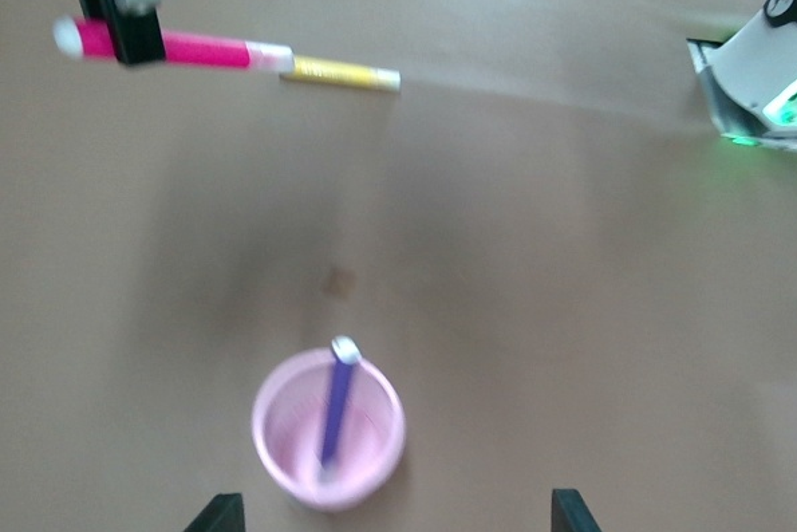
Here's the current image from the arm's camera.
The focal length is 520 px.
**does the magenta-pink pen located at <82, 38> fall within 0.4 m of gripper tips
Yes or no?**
yes

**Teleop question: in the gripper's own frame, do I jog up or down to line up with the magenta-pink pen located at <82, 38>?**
up

